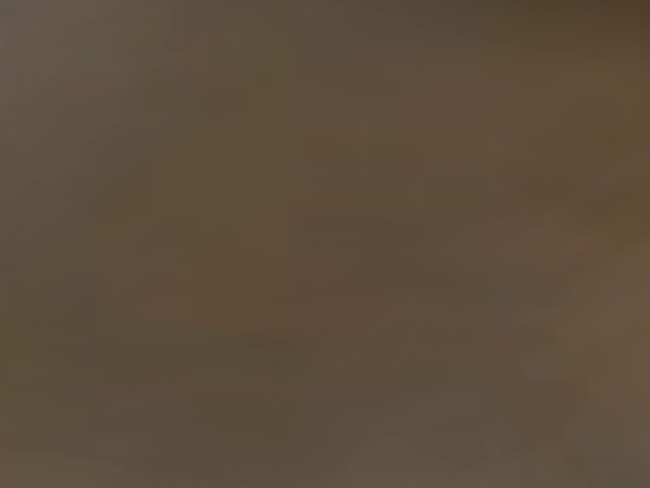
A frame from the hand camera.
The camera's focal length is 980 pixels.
* **farther of the spot at pixel x=130, y=312 and the spot at pixel x=564, y=408:** spot at pixel x=130, y=312
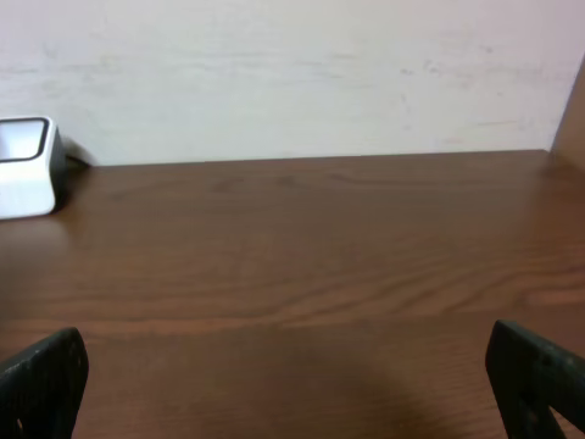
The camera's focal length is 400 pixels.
* **farther of the spot at pixel x=338, y=168 and the spot at pixel x=45, y=205:** spot at pixel x=338, y=168
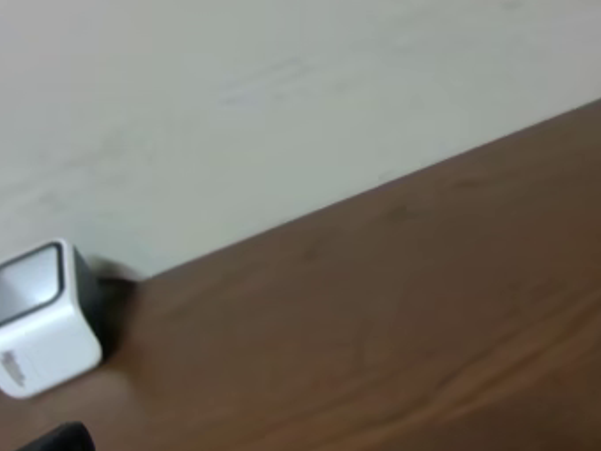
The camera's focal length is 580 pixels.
* **farther of the spot at pixel x=571, y=386 and the spot at pixel x=538, y=211:** spot at pixel x=538, y=211
